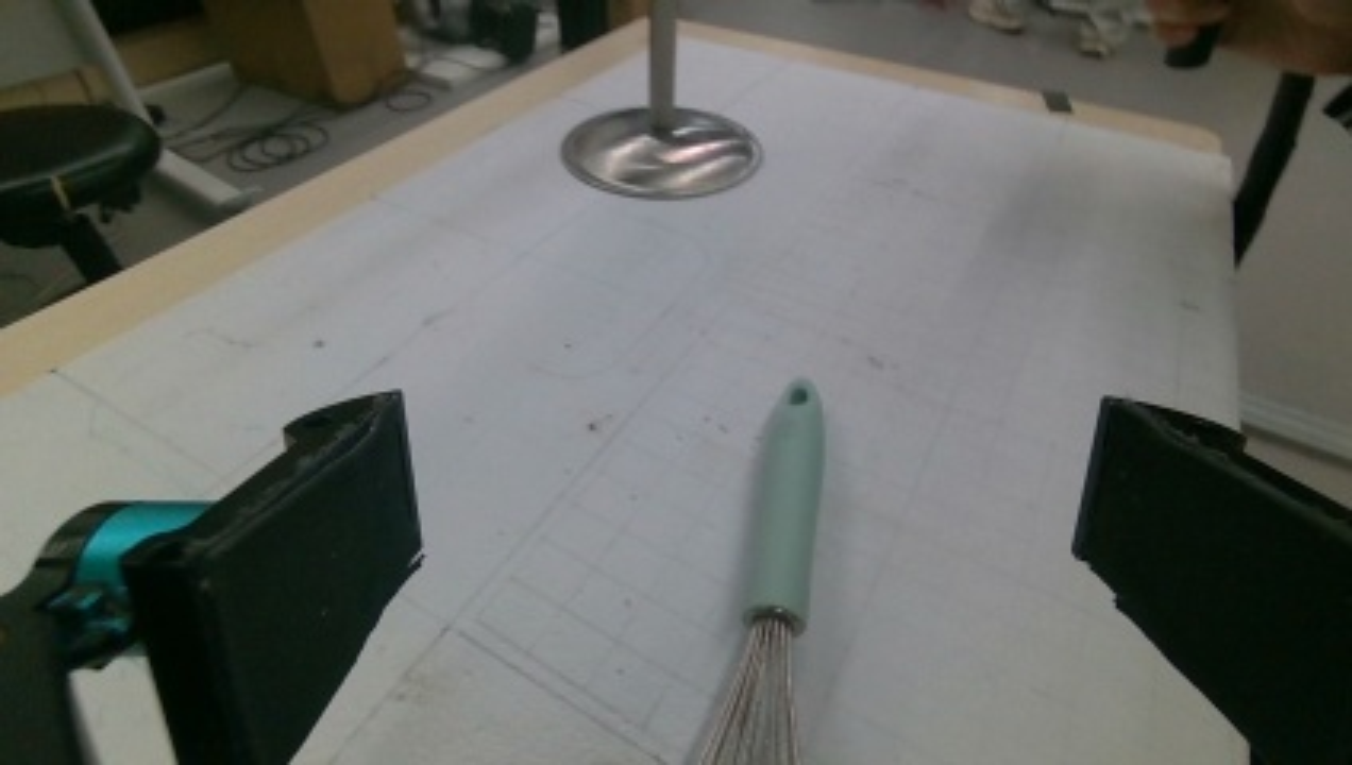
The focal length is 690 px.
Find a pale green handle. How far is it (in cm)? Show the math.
Pixel: (795, 438)
Edges: (755, 502), (819, 508)
Apparent size = √((819 − 755)² + (508 − 502)²) = 64 px
Physical size ≈ 2.5 cm
Depth = focal length × physical size ÷ apparent size = 690 × 2.5 ÷ 64 = 27.0 cm
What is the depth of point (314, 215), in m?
0.453
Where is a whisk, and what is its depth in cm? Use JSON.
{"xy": [776, 600], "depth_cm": 22.9}
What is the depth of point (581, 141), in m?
0.519
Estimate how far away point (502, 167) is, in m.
0.497
